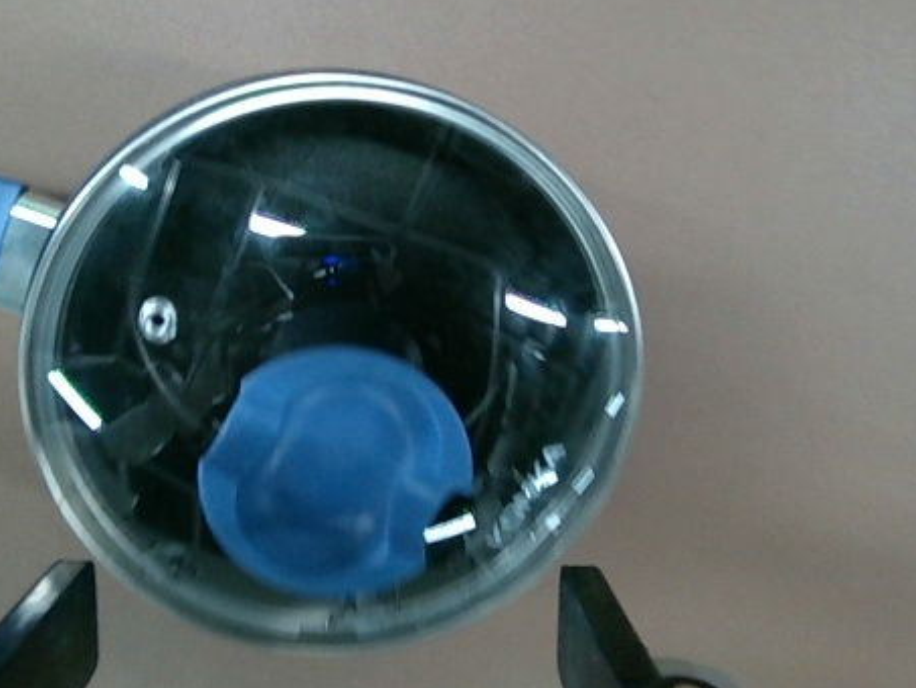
How wide is the blue knob, for grasping purposes?
Options: 27mm | 53mm
53mm
